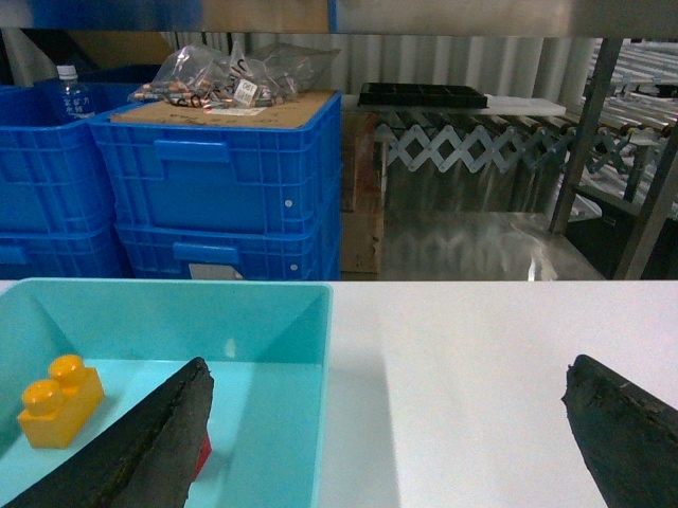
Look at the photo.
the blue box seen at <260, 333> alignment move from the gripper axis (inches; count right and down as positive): [-4.0, 8.5]
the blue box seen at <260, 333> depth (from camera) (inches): 17.5
